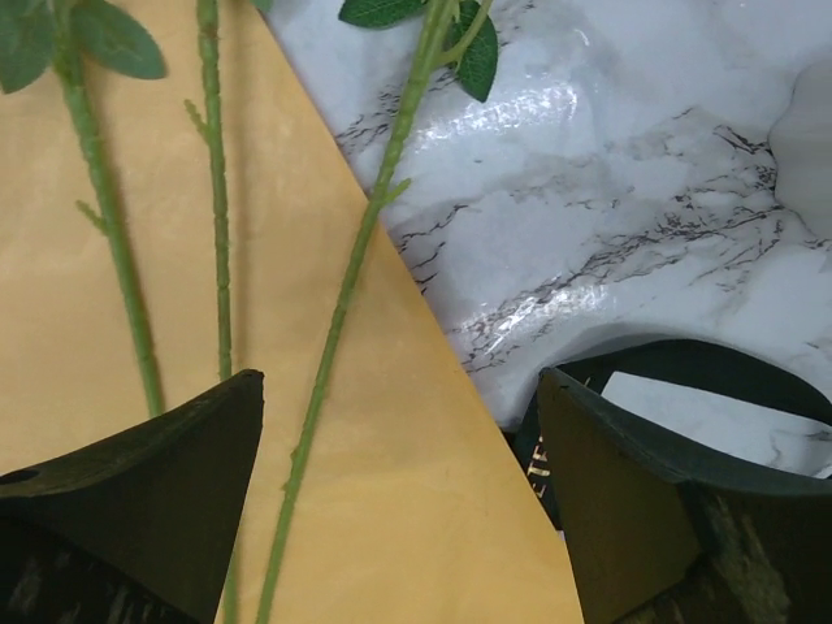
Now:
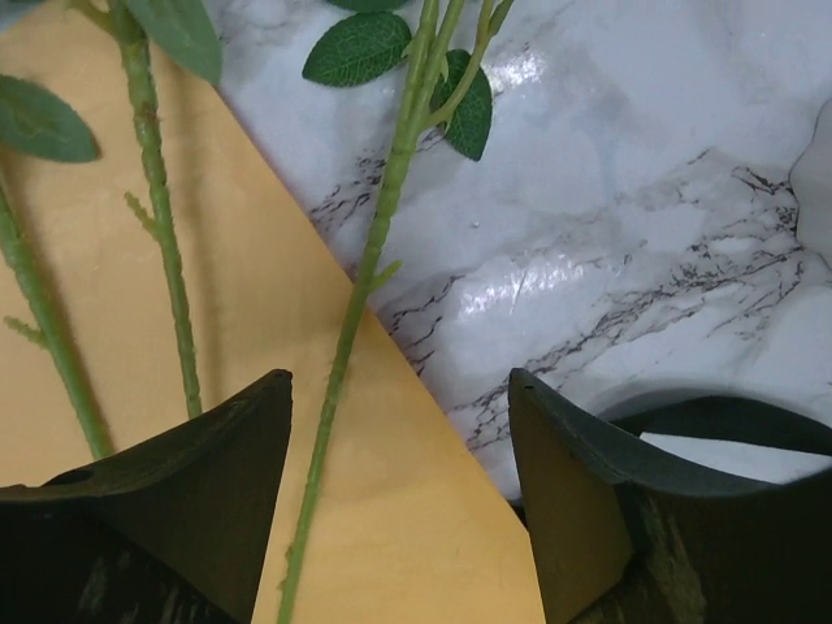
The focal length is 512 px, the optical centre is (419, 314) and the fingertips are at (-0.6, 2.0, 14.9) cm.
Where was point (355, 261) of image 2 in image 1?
[371, 181]
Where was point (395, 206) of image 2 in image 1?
[408, 131]
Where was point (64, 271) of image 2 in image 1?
[128, 172]
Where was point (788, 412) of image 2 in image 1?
[768, 366]
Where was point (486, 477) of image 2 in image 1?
[481, 403]
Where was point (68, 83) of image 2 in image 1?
[147, 12]
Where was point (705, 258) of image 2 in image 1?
[688, 208]
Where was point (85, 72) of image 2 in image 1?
[162, 3]
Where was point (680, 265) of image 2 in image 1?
[664, 214]
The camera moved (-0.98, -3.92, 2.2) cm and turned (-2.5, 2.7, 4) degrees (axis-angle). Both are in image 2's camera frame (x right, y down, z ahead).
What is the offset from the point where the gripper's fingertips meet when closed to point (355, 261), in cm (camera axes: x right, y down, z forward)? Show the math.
In image 1: (371, 181)
Lens distortion: small
Without the rotation = (371, 181) rotated by (2.5, -2.7, -4) degrees = (336, 161)
Shift in y = 161 - 261 = -100 px
Pixels from centre = 161 - 314 = -153 px
Depth = (focal length · move down - pixels from centre · move ahead) / shift = (512 · (-3.92) - (-153) · 2.2) / (-100) = (-2007.04 - (-336.6)) / (-100) = -1670.44 / (-100) = 16.7 cm
Right of the camera = (x - centre x) · depth / focal length = (355 - 419) · 16.7 / 512 = -2.1 cm
Down from the camera = (y - centre y) · depth / focal length = (261 - 314) · 16.7 / 512 = -1.7 cm
Offset = (right, down, depth) - fingertips = (-2.1, -1.7, 16.7) - (-0.6, 2.0, 14.9) = (-1.5, -3.7, 1.8) cm
Between the fingers? no
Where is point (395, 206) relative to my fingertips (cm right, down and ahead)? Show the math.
In image 1: (408, 131)
Lens distortion: small
Without the rotation = (408, 131) rotated by (2.5, -2.7, -4) degrees = (370, 107)
Shift in y = 107 - 206 = -99 px
Pixels from centre = 107 - 314 = -207 px
Depth = (focal length · move down - pixels from centre · move ahead) / shift = (512 · (-3.92) - (-207) · 2.2) / (-99) = (-2007.04 - (-455.4)) / (-99) = -1551.64 / (-99) = 15.7 cm
Right of the camera = (x - centre x) · depth / focal length = (395 - 419) · 15.7 / 512 = -0.7 cm
Down from the camera = (y - centre y) · depth / focal length = (206 - 314) · 15.7 / 512 = -3.3 cm
Offset = (right, down, depth) - fingertips = (-0.7, -3.3, 15.7) - (-0.6, 2.0, 14.9) = (-0.1, -5.3, 0.8) cm
Between the fingers? no
